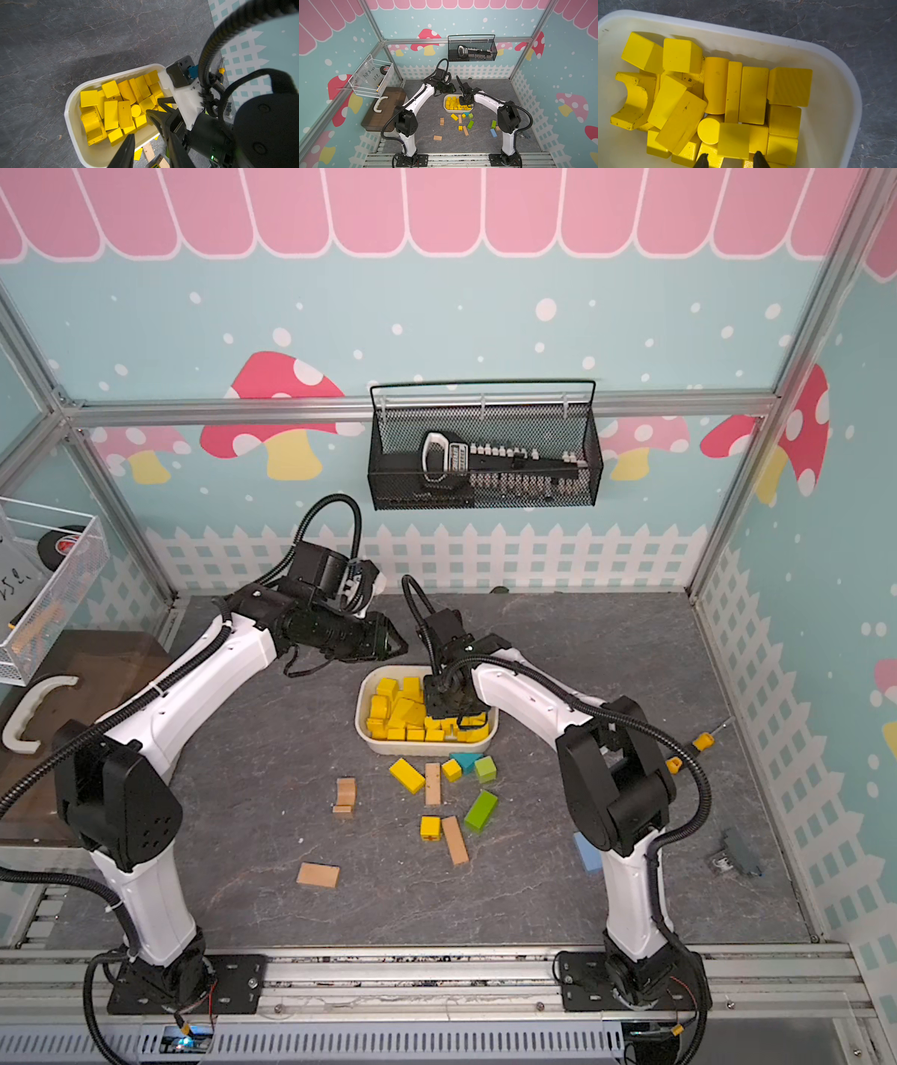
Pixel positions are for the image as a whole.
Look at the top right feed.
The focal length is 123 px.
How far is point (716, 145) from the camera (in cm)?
14.6
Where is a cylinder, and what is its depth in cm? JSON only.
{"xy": [716, 86], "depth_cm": 14.2}
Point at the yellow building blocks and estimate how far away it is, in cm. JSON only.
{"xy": [753, 95], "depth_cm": 13.5}
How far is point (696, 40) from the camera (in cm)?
12.7
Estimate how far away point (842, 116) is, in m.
0.096
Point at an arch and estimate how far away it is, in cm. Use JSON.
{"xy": [636, 101], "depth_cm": 15.3}
